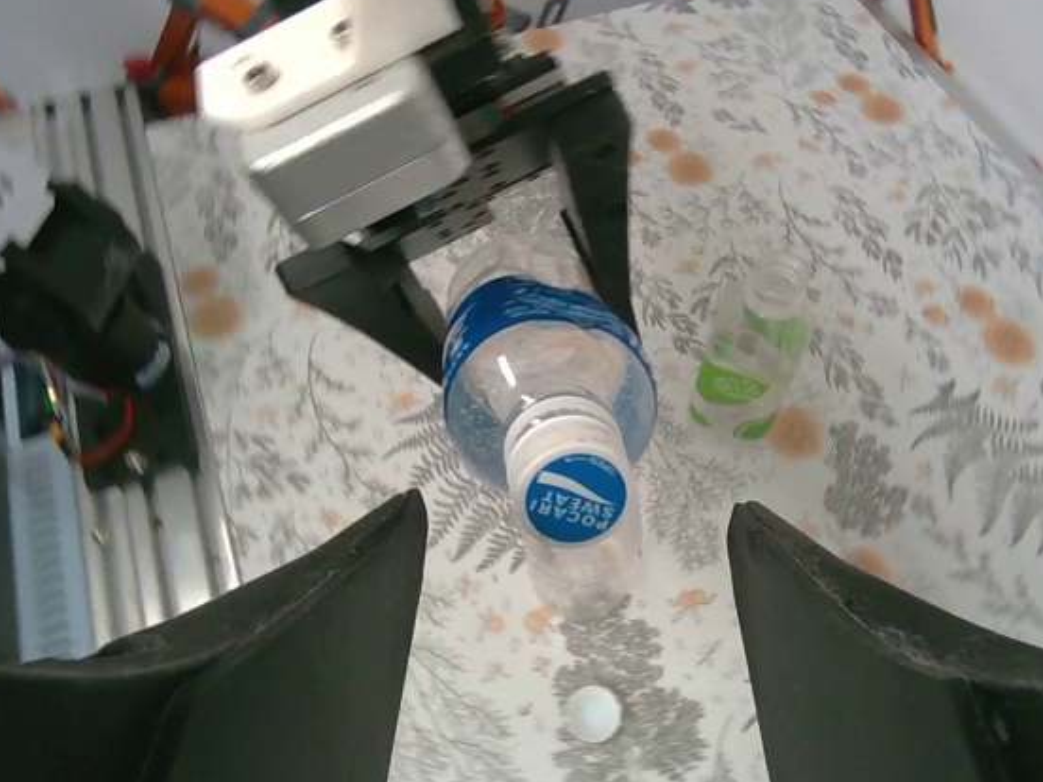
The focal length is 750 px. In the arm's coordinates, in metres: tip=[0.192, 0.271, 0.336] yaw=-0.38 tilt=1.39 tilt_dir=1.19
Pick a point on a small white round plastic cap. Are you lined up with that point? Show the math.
Small white round plastic cap: at (592, 711)
Where the gripper would land, going straight down: (573, 728)
Error right in the picture ≈ 0.011 m
Error up in the picture ≈ 0.009 m
Picture right, in the arm's axes = (cos(yaw), sin(yaw)) = (cos(-0.38), sin(-0.38)) = (0.929, -0.371)
Picture up, in the arm's axes = (-sin(yaw), cos(yaw)) = (0.371, 0.929)
Move = error right * picture right + error up * picture up = 0.011 * (0.929, -0.371) + 0.009 * (0.371, 0.929) = (0.014, 0.004) m
New position = tip + move = (0.192, 0.271) + (0.014, 0.004) = (0.206, 0.275) m
Length of the move = sqrt(0.014^2 + 0.004^2) = 0.015 m
Lined up (within 0.02 m)? 0.015 < 0.02, so yes
